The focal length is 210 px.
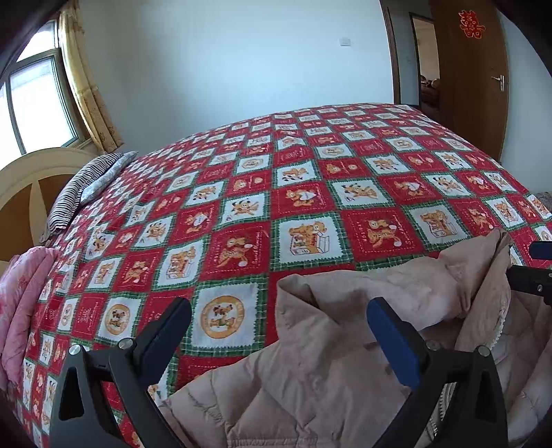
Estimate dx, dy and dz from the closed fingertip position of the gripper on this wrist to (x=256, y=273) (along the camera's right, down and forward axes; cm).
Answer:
(-2.5, 0.7, 11.5)

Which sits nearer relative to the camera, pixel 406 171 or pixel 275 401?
pixel 275 401

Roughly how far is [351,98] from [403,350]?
2032 millimetres

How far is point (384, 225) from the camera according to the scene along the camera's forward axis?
258 mm

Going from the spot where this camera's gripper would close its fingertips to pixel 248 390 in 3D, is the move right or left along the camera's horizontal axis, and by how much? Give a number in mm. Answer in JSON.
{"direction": "left", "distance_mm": 22}

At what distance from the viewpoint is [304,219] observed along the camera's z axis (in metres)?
0.295

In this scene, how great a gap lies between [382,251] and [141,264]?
372 millimetres

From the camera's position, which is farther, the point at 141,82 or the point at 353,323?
the point at 141,82

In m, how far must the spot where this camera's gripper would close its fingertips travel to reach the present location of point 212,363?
0.124

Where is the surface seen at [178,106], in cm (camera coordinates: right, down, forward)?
(-88.3, -116.6, 147.4)

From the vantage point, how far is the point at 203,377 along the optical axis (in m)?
0.148

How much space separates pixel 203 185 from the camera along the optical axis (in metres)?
0.457

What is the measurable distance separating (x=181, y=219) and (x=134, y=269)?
134 millimetres

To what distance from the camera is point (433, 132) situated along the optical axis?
0.465 m

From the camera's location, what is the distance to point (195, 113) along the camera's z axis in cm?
154.5

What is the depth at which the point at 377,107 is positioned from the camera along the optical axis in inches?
29.12

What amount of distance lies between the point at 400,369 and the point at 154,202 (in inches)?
22.01

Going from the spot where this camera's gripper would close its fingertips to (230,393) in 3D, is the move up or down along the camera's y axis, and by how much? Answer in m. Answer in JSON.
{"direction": "down", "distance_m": 0.084}

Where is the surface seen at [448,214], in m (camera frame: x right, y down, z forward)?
(0.259, -0.035, 0.247)

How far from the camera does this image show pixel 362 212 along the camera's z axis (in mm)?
285

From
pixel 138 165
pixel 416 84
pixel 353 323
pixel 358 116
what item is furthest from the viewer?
pixel 416 84

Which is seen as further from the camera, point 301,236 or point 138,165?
point 138,165

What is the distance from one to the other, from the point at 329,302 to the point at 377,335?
4.0 centimetres

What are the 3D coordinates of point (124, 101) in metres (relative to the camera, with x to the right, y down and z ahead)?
(-1.462, -1.293, 1.293)

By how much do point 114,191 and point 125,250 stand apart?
1.783 feet

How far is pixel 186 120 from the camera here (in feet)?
5.160

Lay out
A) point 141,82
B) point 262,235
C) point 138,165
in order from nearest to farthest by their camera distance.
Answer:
point 262,235 < point 138,165 < point 141,82
